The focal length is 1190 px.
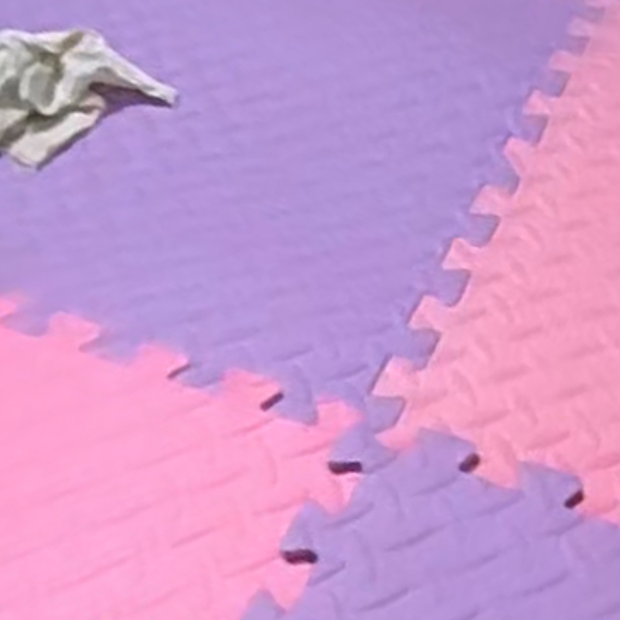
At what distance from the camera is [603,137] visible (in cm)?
94.1

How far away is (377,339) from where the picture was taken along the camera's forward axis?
789 mm

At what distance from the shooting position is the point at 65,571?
0.68m

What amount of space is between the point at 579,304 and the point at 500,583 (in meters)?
0.24

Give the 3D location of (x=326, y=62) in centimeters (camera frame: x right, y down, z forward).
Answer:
(1.4, -21.3, 102.0)

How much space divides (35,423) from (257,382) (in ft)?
0.46

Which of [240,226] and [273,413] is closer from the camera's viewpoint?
[273,413]

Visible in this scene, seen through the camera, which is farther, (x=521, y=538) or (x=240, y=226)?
(x=240, y=226)

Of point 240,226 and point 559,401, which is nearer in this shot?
point 559,401

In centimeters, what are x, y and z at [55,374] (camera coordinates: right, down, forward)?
(-16.3, 4.1, 77.8)

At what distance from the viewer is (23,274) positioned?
843mm

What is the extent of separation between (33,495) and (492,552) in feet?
0.89

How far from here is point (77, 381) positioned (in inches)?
30.44

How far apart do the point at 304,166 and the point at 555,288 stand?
0.23 meters

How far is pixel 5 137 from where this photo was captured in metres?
0.95

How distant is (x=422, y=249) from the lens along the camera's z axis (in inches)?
33.63

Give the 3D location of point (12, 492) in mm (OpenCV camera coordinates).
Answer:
(-175, 108, 719)

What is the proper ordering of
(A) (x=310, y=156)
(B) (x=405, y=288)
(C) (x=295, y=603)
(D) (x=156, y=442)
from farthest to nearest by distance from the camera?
(A) (x=310, y=156) → (B) (x=405, y=288) → (D) (x=156, y=442) → (C) (x=295, y=603)

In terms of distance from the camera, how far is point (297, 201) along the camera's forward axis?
89.9 cm

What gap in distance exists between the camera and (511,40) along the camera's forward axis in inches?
40.96

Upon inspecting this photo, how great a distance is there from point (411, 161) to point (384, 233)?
89 mm

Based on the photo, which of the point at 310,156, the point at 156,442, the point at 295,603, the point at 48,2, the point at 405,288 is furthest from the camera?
the point at 48,2

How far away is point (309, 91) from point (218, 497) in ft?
1.36
